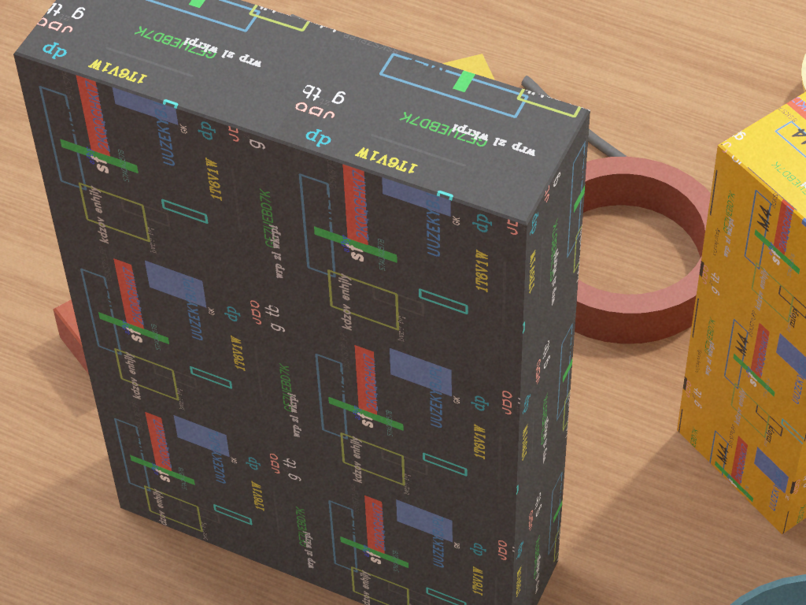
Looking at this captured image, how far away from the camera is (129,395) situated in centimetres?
87.3

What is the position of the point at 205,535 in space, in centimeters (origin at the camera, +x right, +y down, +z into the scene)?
(-8.8, 10.4, 93.9)

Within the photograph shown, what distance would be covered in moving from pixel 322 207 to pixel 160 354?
0.150 metres

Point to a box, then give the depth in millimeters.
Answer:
[317, 291], 754 millimeters

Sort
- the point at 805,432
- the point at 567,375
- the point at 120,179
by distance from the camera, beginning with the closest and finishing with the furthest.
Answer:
the point at 120,179, the point at 567,375, the point at 805,432

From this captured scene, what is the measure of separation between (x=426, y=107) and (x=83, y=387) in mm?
350

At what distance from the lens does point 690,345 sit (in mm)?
923

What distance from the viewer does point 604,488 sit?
958 mm

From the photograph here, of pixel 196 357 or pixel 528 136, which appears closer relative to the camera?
pixel 528 136

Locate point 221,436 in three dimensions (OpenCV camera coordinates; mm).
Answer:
(-75, 55, 865)

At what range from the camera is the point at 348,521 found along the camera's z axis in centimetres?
87.3

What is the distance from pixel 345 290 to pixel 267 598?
228mm

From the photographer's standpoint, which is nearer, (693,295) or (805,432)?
(805,432)

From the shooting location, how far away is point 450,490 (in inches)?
32.21

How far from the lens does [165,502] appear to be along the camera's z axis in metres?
0.933

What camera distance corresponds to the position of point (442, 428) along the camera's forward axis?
0.787 meters

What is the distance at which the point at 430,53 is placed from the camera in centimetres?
113.0

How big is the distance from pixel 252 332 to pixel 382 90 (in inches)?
5.02
